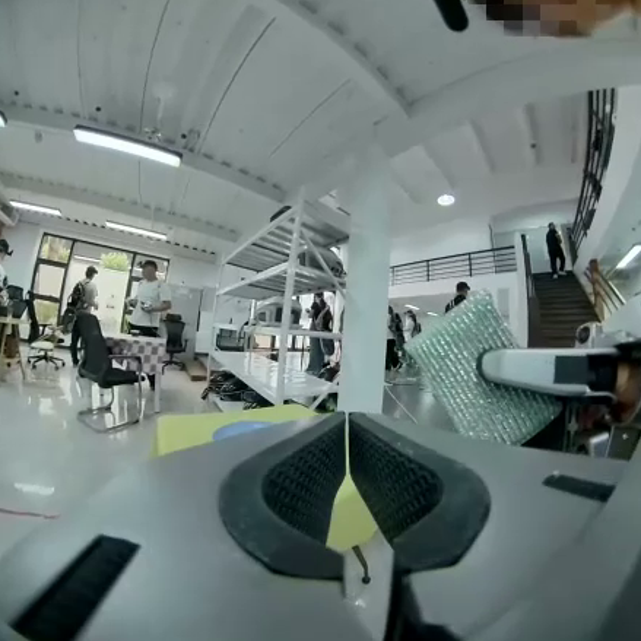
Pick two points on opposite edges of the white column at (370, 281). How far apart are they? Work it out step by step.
Real span ≈ 31.7 cm
Opposite edges: (346, 280), (389, 282)
Span in pixels = √((389 − 346)² + (282 − 280)²) = 43 px
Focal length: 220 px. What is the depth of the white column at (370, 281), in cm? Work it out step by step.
Depth = focal length × real span / span in pixels = 220 × 31.7 / 43 = 162.2 cm
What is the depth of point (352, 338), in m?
1.553
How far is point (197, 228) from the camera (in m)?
3.850
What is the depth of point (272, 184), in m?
2.757
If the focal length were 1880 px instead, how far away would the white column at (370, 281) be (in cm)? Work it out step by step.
Depth = focal length × real span / span in pixels = 1880 × 31.7 / 43 = 1386.0 cm
